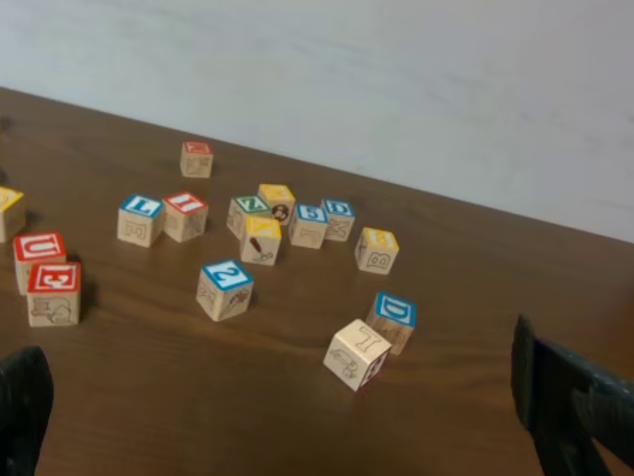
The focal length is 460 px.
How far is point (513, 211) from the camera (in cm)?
62.9
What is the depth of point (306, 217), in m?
0.431
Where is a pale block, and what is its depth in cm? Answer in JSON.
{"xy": [377, 244], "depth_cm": 42.2}
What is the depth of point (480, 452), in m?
0.293
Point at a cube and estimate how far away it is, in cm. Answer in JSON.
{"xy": [358, 347], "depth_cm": 30.7}
